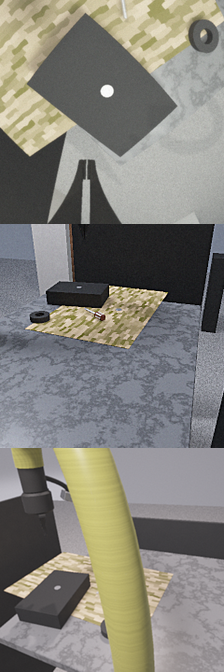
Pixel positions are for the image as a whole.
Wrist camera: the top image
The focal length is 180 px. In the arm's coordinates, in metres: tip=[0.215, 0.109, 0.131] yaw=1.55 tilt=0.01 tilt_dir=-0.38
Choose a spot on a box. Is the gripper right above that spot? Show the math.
Box: at (84, 80)
Spot straight below the gripper: (88, 88)
Offset right in the image: about -0.006 m
Offset up in the image: about 0.012 m
Image right, in the arm's axes = (cos(yaw), sin(yaw)) = (cos(1.55), sin(1.55)) = (0.021, 1.000)
Image up, in the arm's axes = (-sin(yaw), cos(yaw)) = (-1.000, 0.021)
Move = offset right * image right + offset up * image up = -0.006 * (0.021, 1.000) + 0.012 * (-1.000, 0.021) = (-0.012, -0.006) m
Target = tip + move = (0.215, 0.109) + (-0.012, -0.006) = (0.203, 0.103) m
Length of the move = sqrt((-0.012)^2 + (-0.006)^2) = 0.013 m
Lined up (within 0.02 m)? 0.013 < 0.02, so yes
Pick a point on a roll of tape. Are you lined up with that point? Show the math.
Roll of tape: at (210, 35)
Spot straight below the gripper: (88, 88)
Offset right in the image: about 0.241 m
Offset up in the image: about 0.111 m
Image right, in the arm's axes = (cos(yaw), sin(yaw)) = (cos(1.55), sin(1.55)) = (0.021, 1.000)
Image up, in the arm's axes = (-sin(yaw), cos(yaw)) = (-1.000, 0.021)
Move = offset right * image right + offset up * image up = 0.241 * (0.021, 1.000) + 0.111 * (-1.000, 0.021) = (-0.106, 0.243) m
Target = tip + move = (0.215, 0.109) + (-0.106, 0.243) = (0.109, 0.352) m
Length of the move = sqrt((-0.106)^2 + 0.243^2) = 0.265 m
Lined up (within 0.02 m)? 0.265 >= 0.02, so no
